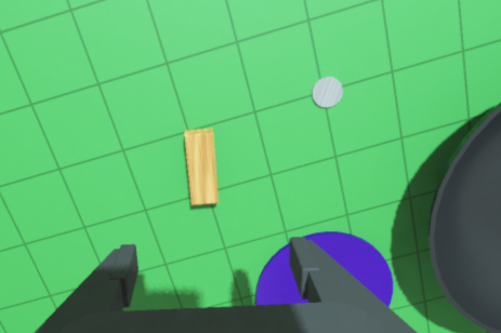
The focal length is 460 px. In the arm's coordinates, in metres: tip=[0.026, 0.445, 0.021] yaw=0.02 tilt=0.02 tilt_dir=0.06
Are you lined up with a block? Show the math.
Block: at (201, 167)
Going straight down, the gripper lands at: (206, 167)
Error right in the image: about -0.003 m
Error up in the image: about 0.000 m
Image right, in the arm's axes = (cos(yaw), sin(yaw)) = (cos(0.02), sin(0.02)) = (1.000, 0.020)
Image up, in the arm's axes = (-sin(yaw), cos(yaw)) = (-0.020, 1.000)
Move = error right * image right + error up * image up = -0.003 * (1.000, 0.020) + 0.000 * (-0.020, 1.000) = (-0.003, 0.000) m
Goal = tip + move = (0.026, 0.445) + (-0.003, 0.000) = (0.023, 0.445) m
Length of the move = sqrt((-0.003)^2 + 0.000^2) = 0.003 m
Lined up (within 0.02 m)? 0.003 < 0.02, so yes
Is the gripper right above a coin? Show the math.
Coin: at (327, 92)
Going straight down, the gripper lands at: (206, 167)
Error right in the image: about 0.078 m
Error up in the image: about 0.041 m
Image right, in the arm's axes = (cos(yaw), sin(yaw)) = (cos(0.02), sin(0.02)) = (1.000, 0.020)
Image up, in the arm's axes = (-sin(yaw), cos(yaw)) = (-0.020, 1.000)
Move = error right * image right + error up * image up = 0.078 * (1.000, 0.020) + 0.041 * (-0.020, 1.000) = (0.077, 0.043) m
Goal = tip + move = (0.026, 0.445) + (0.077, 0.043) = (0.103, 0.488) m
Length of the move = sqrt(0.077^2 + 0.043^2) = 0.088 m
Lined up (within 0.02 m)? 0.088 >= 0.02, so no
